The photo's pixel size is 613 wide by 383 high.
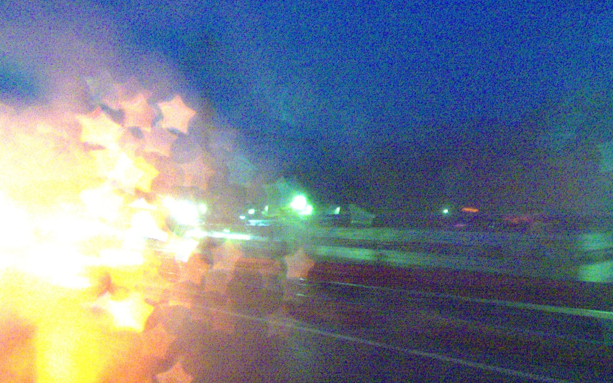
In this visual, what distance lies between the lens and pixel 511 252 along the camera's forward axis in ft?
115

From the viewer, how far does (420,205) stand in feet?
90.8

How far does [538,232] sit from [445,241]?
8472mm

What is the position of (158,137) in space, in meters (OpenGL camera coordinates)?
(-1.02, 0.36, -3.19)

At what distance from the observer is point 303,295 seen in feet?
73.2

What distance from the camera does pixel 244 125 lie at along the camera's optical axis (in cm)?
266

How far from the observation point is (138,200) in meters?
55.3

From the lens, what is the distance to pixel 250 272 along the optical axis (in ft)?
29.0

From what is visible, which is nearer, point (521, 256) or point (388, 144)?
point (388, 144)

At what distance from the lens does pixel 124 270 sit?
784 centimetres

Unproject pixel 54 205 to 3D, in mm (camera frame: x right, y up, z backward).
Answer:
(-43191, -2409, -79282)

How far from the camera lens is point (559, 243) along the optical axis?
106 ft

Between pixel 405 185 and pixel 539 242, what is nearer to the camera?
pixel 405 185

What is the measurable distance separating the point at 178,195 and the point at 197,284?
36.3 metres

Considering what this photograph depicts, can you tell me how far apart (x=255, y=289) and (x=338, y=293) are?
14.9 feet

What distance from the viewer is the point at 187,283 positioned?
11321 mm

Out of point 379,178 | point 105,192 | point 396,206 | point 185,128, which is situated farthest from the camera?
point 105,192

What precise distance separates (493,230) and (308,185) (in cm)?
2001

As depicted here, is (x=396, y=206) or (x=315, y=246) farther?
(x=315, y=246)

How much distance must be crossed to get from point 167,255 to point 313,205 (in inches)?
1590

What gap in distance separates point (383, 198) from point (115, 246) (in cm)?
2175

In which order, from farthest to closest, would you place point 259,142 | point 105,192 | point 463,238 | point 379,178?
point 105,192 → point 463,238 → point 379,178 → point 259,142

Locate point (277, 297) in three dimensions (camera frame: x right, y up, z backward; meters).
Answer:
(-1.46, -5.06, -22.38)
